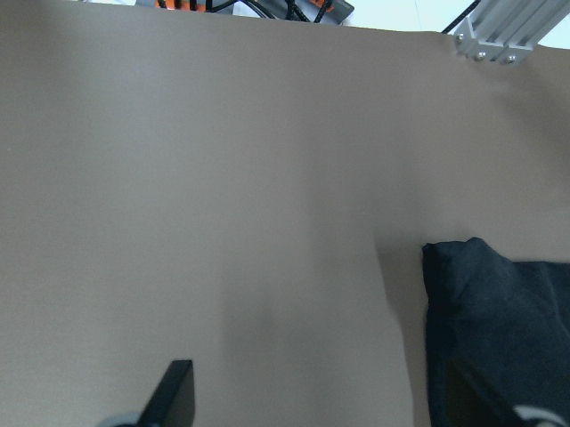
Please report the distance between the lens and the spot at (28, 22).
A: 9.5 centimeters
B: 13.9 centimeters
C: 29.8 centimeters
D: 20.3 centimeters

C

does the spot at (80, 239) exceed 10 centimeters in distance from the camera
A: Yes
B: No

A

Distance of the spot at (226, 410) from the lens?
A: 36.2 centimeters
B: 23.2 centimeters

B

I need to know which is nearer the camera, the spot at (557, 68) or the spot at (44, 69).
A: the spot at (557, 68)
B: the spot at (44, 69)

B

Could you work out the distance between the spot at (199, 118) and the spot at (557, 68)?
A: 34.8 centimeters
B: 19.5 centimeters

A

